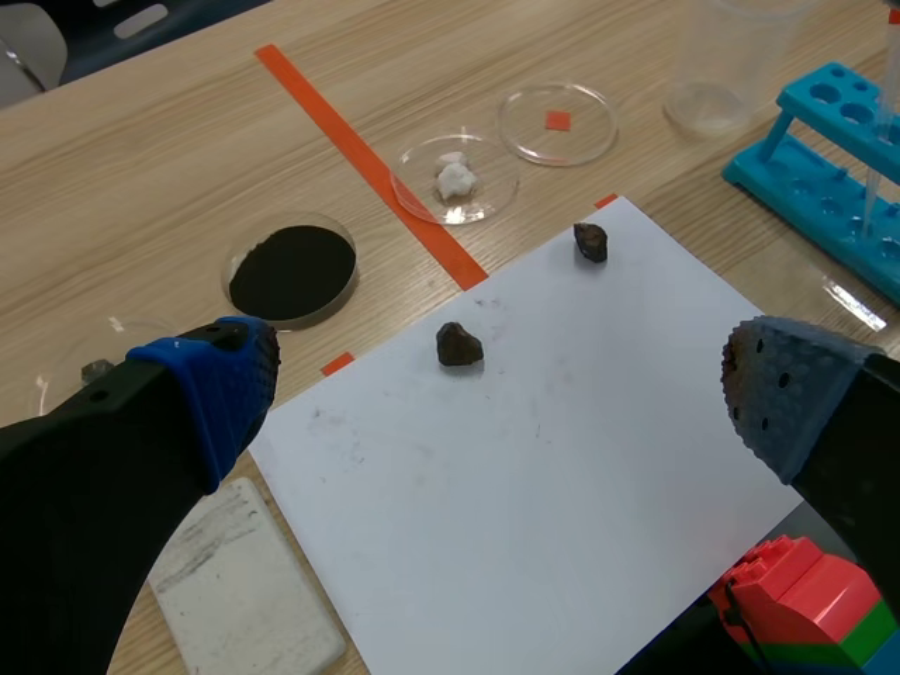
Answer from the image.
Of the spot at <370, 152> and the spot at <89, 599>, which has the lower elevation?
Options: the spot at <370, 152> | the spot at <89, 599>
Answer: the spot at <370, 152>
